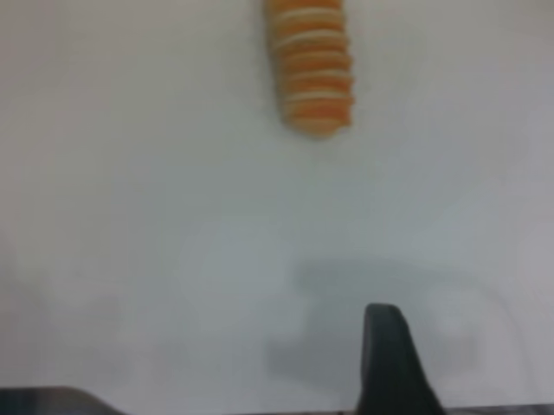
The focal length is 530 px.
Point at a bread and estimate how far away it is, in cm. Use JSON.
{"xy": [308, 39], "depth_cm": 39.6}
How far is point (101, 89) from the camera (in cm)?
42.8
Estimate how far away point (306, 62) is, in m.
0.393
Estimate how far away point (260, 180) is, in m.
0.422
